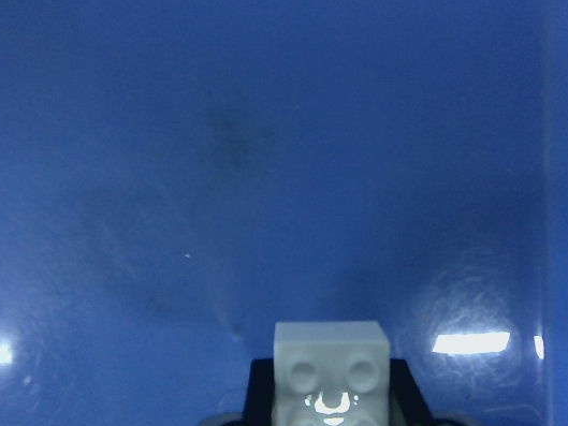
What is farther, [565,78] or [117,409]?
[117,409]

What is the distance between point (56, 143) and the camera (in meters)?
0.169

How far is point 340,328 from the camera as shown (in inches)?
5.86

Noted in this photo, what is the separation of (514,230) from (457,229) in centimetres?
1.9

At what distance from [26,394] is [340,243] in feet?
0.411

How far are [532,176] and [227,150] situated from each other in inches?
4.05

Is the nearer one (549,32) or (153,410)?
(549,32)

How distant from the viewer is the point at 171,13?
0.531 feet

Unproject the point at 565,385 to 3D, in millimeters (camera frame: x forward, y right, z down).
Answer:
(171, 98, 60)

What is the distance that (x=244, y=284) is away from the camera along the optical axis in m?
0.173

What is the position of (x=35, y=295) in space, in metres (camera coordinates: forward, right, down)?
(0.177, -0.087, 0.029)

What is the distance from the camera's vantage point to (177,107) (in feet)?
0.545

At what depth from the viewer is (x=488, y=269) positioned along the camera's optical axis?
169 millimetres

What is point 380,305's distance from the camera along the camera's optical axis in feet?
0.564

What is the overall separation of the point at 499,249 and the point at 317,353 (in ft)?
0.247

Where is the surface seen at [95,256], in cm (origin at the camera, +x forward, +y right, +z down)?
(17.4, -6.5, 1.5)

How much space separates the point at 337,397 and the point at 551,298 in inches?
3.38

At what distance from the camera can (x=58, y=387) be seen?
0.593ft

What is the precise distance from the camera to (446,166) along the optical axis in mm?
165

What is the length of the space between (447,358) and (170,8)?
15.2cm
